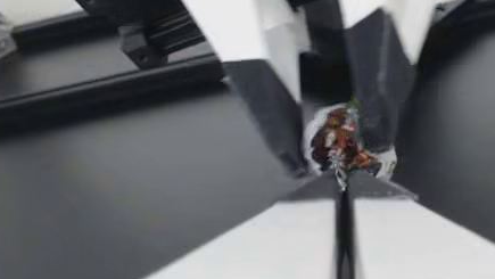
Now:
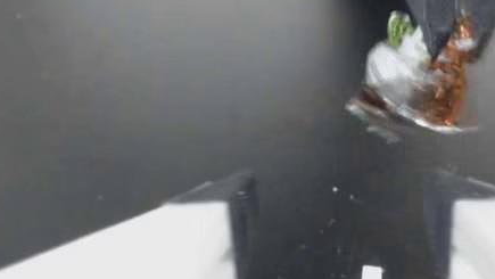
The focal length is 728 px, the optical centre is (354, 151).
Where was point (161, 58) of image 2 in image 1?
[184, 236]
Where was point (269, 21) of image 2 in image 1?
[269, 169]
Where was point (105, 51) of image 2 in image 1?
[136, 247]
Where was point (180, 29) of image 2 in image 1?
[195, 204]
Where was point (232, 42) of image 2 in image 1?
[242, 200]
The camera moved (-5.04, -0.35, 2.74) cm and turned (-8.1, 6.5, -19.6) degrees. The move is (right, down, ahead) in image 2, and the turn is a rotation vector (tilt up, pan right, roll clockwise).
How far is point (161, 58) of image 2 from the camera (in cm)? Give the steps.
In image 1: (184, 236)
Lens distortion: small
Without the rotation = (184, 236) rotated by (8.1, -6.5, 19.6) degrees = (94, 57)
Parallax in x = 94 - 161 = -67 px
Pixels from centre = 94 - 354 = -260 px
Depth = (focal length * move right - pixels from centre * move ahead) / parallax = (728 * (-5.04) - (-260) * 2.74) / (-67) = (-3669.12 - (-712.4)) / (-67) = -2956.72 / (-67) = 44.1 cm
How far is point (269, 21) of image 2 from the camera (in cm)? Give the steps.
In image 1: (269, 169)
Lens distortion: small
Without the rotation = (269, 169) rotated by (8.1, -6.5, 19.6) degrees = (201, 22)
Parallax in x = 201 - 269 = -68 px
Pixels from centre = 201 - 354 = -153 px
Depth = (focal length * move right - pixels from centre * move ahead) / parallax = (728 * (-5.04) - (-153) * 2.74) / (-68) = (-3669.12 - (-419.22)) / (-68) = -3249.9 / (-68) = 47.8 cm
